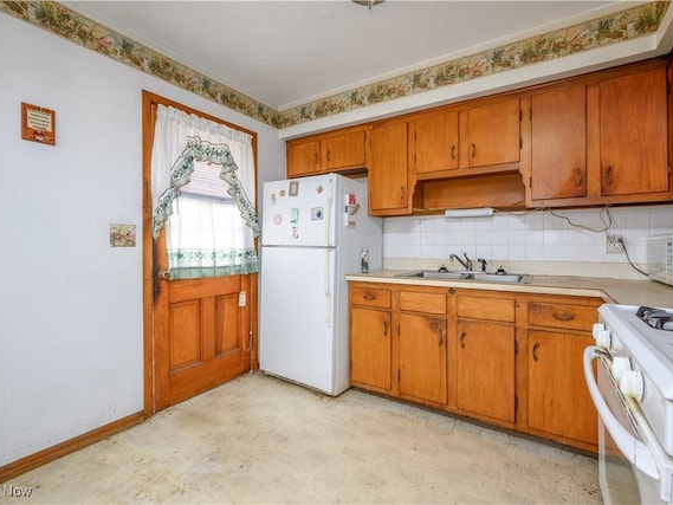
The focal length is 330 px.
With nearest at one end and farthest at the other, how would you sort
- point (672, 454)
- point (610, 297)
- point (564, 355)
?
1. point (672, 454)
2. point (610, 297)
3. point (564, 355)

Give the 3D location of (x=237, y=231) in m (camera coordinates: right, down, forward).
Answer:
(-0.82, -0.18, 2.76)

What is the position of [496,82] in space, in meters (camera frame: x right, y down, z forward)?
(1.05, -1.12, 2.15)

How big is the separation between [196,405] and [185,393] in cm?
14

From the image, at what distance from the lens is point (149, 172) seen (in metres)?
2.22

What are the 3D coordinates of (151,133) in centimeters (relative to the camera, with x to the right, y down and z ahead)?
(-123, -80, 224)

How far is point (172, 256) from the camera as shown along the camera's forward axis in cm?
234

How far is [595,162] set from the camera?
78.0 inches

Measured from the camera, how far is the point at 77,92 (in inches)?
75.1

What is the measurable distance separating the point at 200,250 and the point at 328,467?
5.49ft

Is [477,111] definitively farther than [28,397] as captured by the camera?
Yes

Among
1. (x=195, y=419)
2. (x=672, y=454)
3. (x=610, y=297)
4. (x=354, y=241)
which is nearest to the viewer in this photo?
(x=672, y=454)

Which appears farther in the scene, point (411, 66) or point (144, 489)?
point (411, 66)

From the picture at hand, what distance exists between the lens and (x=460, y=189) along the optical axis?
2690mm

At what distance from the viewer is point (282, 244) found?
2.79 m

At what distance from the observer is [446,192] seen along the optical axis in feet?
9.03

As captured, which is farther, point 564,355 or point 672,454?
point 564,355

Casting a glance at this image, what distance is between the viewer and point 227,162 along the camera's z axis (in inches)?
104

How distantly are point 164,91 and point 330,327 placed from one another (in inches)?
80.4

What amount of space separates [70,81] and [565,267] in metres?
3.31

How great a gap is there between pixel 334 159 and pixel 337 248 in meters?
0.95

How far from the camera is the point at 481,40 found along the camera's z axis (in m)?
2.14

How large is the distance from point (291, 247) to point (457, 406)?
5.46 ft
